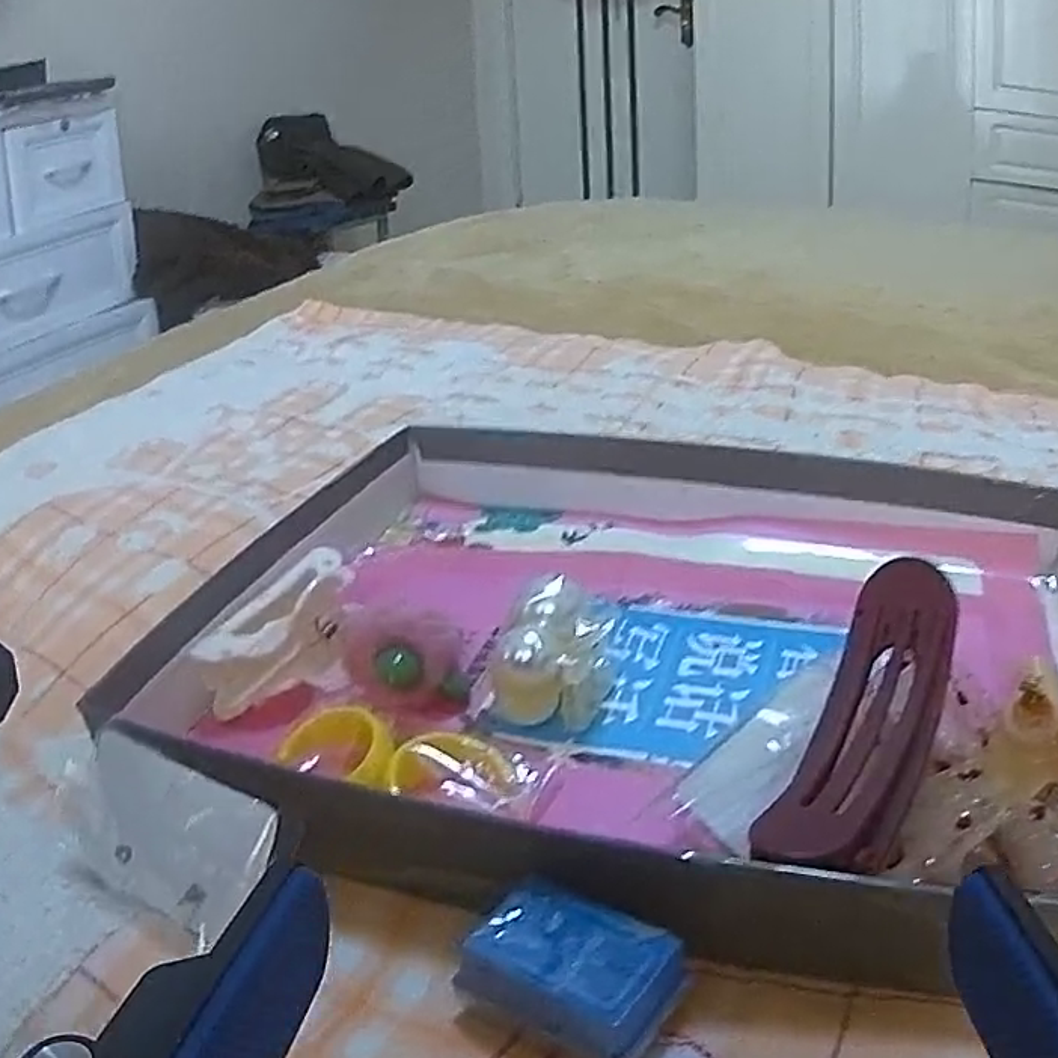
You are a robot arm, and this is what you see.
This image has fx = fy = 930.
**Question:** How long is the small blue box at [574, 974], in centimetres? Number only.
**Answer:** 4.6

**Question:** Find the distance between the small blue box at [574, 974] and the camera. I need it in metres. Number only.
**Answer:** 0.183

